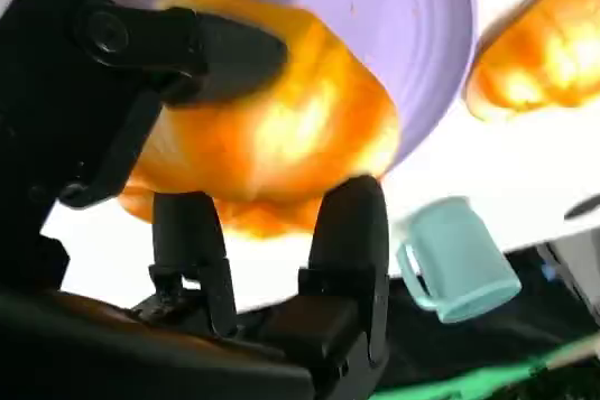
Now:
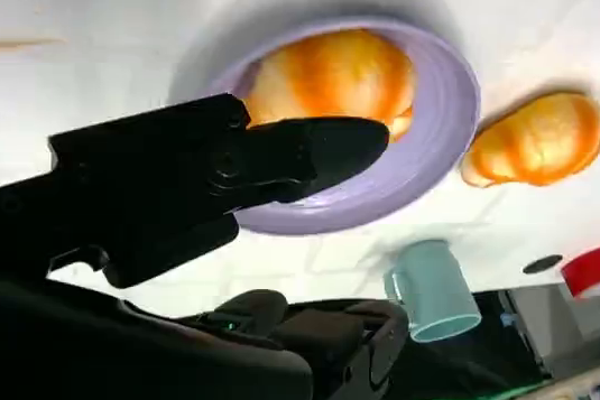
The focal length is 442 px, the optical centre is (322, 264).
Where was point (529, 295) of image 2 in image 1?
[574, 242]
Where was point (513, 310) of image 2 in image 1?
[556, 261]
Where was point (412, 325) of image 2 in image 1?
[436, 303]
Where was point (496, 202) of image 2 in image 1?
[520, 140]
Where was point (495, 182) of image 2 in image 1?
[514, 112]
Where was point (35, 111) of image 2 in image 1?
out of view
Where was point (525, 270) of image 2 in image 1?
[566, 216]
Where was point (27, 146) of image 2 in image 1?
out of view
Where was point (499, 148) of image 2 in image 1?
[514, 64]
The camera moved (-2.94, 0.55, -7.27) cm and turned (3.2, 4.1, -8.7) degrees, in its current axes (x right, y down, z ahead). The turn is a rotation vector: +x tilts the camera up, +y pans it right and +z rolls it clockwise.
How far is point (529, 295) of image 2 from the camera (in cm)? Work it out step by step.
Match in image 1: (574, 242)
Lens distortion: small
Without the rotation = (574, 242) rotated by (-3.2, -4.1, 8.7) degrees = (533, 302)
Parallax in y = 302 - 295 = 7 px, too small to triangulate
Depth by eye: about 209.6 cm
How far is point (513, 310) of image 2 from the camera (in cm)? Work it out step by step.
Match in image 1: (556, 261)
Lens distortion: small
Without the rotation = (556, 261) rotated by (-3.2, -4.1, 8.7) degrees = (514, 317)
Parallax in y = 317 - 310 = 7 px, too small to triangulate
Depth by eye: about 115.2 cm
